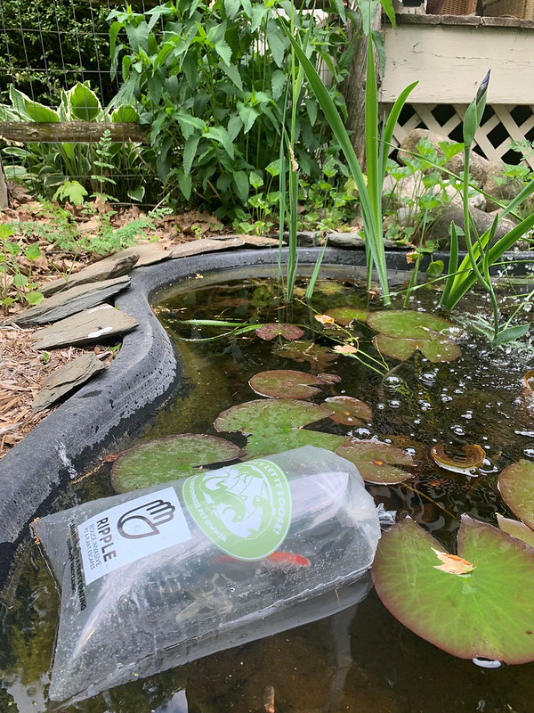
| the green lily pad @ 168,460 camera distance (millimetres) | 688 |
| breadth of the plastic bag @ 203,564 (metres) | 0.153 |
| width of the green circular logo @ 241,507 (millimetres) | 101 |
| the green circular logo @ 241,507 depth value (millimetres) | 528 |
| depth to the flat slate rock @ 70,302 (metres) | 1.118 |
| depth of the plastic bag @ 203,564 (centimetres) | 51.3 |
